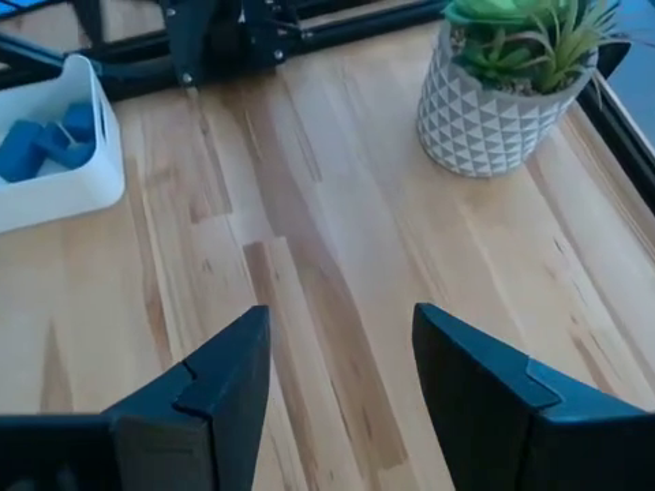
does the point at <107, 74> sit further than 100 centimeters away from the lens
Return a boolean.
false

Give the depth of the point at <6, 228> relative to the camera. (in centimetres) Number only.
42.7

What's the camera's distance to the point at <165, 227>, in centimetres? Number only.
44.5

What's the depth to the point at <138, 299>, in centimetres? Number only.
41.5

